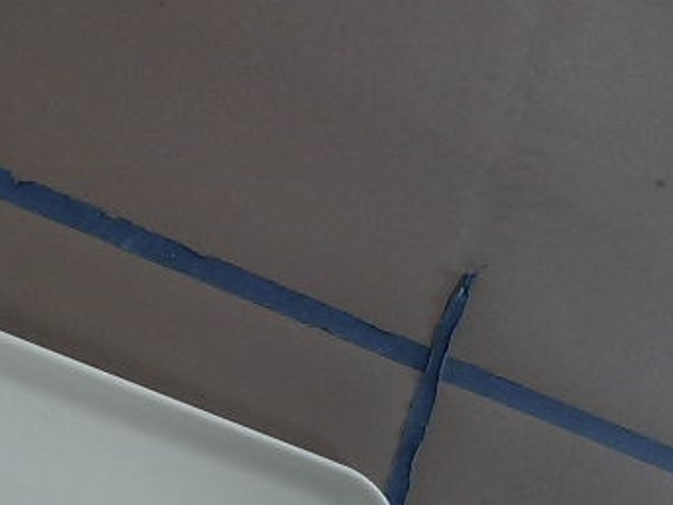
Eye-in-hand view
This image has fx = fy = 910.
Guess how far the spot at pixel <629, 427> is from the lens. A rough figure will do. 383 mm.
Guess how far the spot at pixel <14, 24> is from the lens. A rough figure will do. 300 mm.
Guess how far the spot at pixel <367, 474> is from the lens. A rough figure will do. 332 mm.
Guess how far the spot at pixel <227, 369> is from the lens. A rough figure will do. 314 mm.
Guess how far the spot at pixel <162, 219> is from the lens. A rough figure will do. 312 mm.
Guess how far the spot at pixel <207, 344> is from the lens. A rough figure will do. 313 mm.
depth from camera for the spot at pixel <535, 59>
A rough figure will do. 385 mm.
Please give distance of the spot at pixel <629, 427> from the spot at pixel <535, 59>. A rough figure will do. 157 mm.
